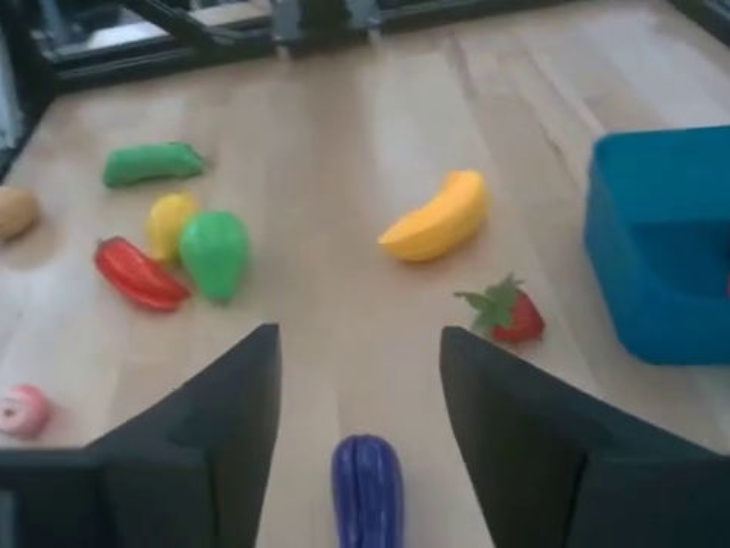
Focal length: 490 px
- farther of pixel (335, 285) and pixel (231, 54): Pixel (231, 54)
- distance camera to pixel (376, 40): 0.572 m
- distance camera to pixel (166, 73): 0.580 m
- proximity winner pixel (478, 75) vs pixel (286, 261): Pixel (286, 261)
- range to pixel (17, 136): 0.521 m
